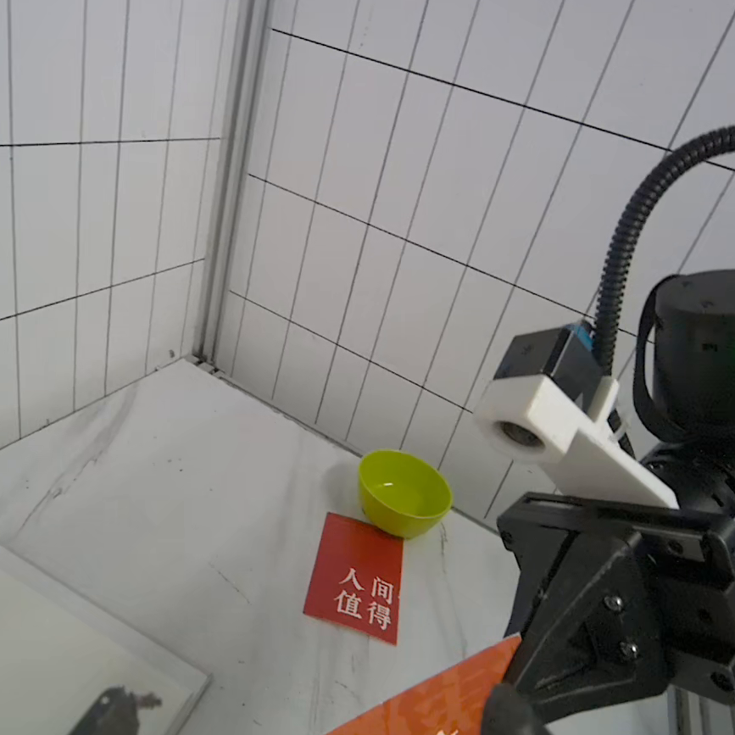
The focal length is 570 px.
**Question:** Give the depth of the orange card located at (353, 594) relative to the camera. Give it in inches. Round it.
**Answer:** 22 inches, roughly.

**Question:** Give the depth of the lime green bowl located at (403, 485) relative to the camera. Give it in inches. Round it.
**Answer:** 28 inches, roughly.

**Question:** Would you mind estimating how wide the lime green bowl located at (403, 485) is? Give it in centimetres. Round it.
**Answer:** 11 centimetres, roughly.

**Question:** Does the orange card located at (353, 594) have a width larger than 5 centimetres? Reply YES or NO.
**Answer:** YES

